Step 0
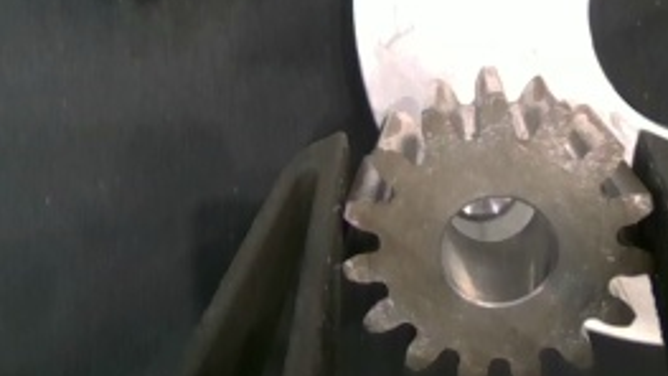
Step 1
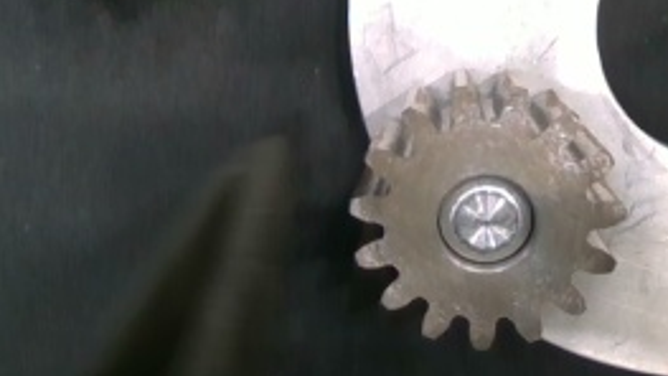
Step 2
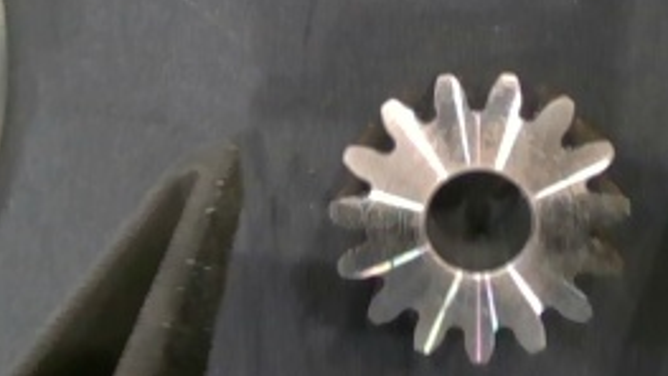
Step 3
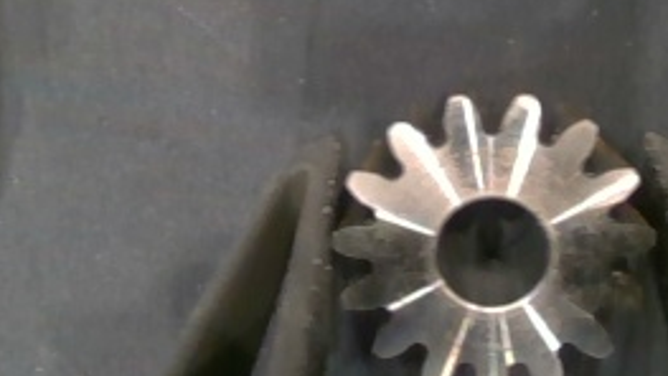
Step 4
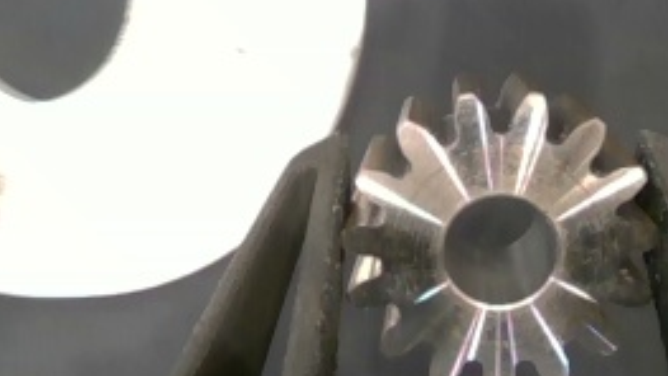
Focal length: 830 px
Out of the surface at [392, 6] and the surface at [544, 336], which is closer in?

The surface at [544, 336].

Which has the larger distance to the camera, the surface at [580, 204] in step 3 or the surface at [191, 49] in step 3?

The surface at [191, 49] in step 3.

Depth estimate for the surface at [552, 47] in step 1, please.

About 0.143 m.

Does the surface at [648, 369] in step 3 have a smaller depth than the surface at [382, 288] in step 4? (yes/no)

No.

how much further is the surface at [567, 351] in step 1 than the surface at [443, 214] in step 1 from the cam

About 0.040 m.

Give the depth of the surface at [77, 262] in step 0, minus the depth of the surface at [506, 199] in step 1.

0.064 m.

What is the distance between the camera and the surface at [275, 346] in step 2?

About 0.148 m.

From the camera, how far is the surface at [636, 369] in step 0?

About 0.172 m.

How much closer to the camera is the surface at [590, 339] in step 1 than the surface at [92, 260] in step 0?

0.028 m.

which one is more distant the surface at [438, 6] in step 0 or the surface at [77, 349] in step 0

The surface at [77, 349] in step 0.

